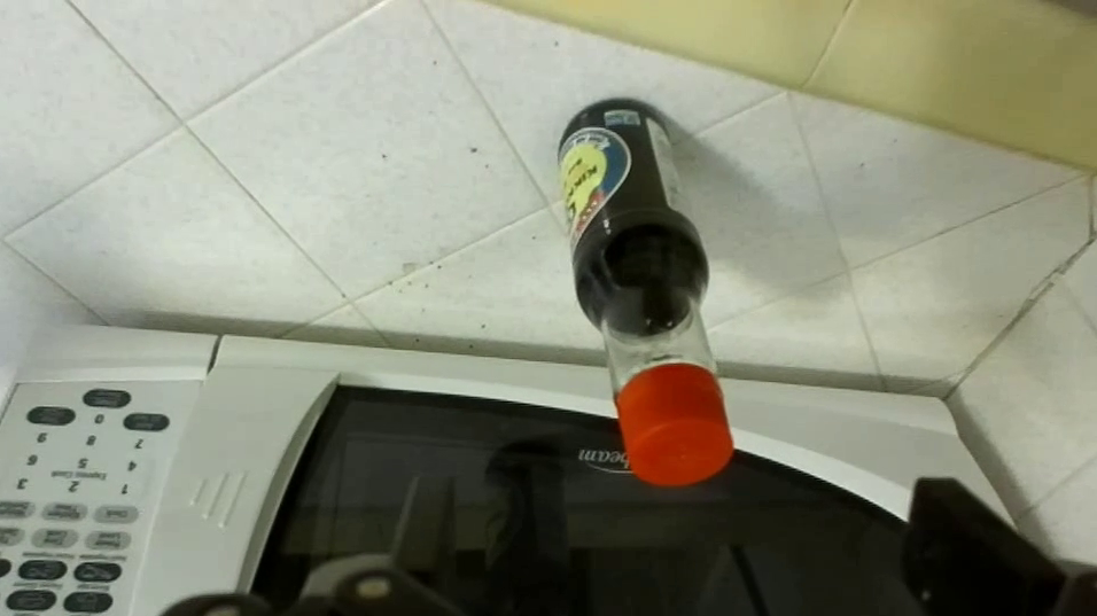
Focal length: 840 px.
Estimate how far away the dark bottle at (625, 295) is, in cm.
28.4
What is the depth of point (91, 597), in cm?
30.4
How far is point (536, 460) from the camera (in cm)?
39.3
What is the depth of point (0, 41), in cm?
31.2
